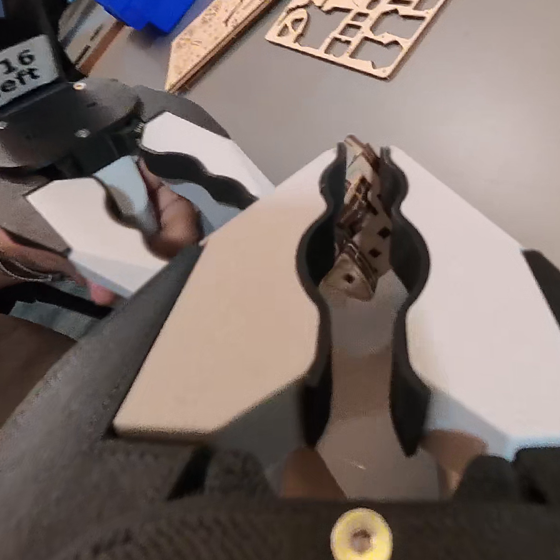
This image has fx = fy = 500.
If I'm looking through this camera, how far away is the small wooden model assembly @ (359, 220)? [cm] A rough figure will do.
Roughly 15cm.
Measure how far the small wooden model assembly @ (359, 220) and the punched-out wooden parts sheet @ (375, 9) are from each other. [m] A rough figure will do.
Roughly 0.19m.
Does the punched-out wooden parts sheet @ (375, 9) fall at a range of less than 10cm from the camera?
No.
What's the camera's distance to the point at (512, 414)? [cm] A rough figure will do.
Roughly 7cm.
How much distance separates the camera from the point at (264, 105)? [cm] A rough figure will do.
Roughly 33cm.
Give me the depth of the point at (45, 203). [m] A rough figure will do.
Roughly 0.22m.
